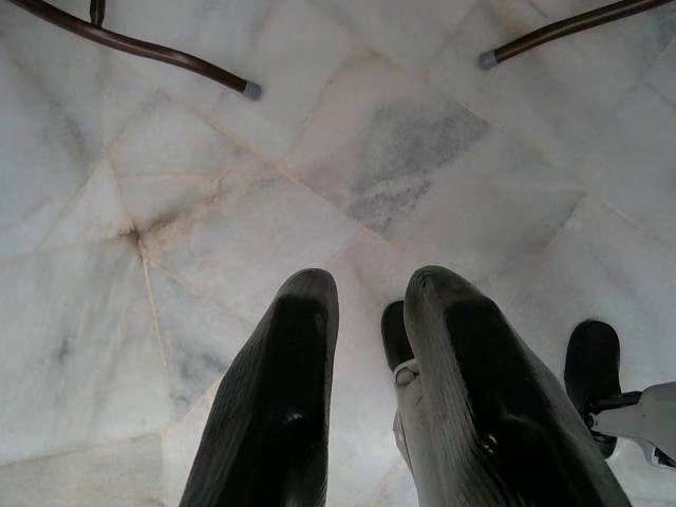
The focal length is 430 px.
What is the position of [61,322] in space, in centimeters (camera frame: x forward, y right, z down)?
(66.4, -43.8, 10.7)

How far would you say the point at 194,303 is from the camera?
657mm

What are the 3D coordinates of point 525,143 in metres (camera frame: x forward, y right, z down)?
(0.656, 0.278, -0.169)

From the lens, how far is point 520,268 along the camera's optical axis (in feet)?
2.102

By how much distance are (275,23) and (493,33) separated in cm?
34.7

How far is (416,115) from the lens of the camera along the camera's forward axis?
2.185ft

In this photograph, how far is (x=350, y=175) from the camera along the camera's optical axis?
2.176 ft

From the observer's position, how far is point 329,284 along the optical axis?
0.314 ft

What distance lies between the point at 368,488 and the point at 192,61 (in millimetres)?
659

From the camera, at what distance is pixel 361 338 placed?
64.2cm

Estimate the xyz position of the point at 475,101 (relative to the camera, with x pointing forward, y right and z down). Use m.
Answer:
(0.664, 0.205, -0.235)

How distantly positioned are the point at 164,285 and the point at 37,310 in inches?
8.12

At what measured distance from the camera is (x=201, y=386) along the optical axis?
0.644 metres

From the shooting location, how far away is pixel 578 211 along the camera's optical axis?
2.116ft

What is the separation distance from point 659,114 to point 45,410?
1.040m

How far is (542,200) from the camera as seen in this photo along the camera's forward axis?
0.648 meters

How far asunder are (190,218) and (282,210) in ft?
0.475

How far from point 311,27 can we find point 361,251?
37.0cm
